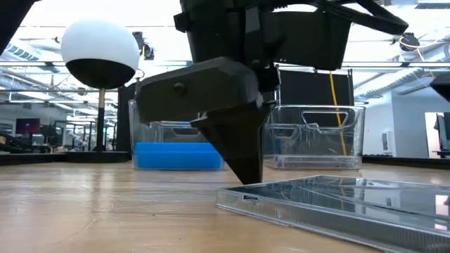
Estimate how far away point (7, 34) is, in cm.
33.5
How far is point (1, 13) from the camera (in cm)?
31.4
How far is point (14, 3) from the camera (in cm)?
31.4
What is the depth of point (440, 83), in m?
0.22
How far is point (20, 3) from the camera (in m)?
0.32
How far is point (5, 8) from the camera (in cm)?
31.3
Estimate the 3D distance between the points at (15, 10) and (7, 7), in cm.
0.8
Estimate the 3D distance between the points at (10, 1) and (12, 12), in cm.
1.6
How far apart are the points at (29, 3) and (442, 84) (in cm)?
51.2
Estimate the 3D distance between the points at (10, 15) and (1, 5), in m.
0.02
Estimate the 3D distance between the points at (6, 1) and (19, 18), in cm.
2.5
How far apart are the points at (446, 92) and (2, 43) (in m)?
0.57
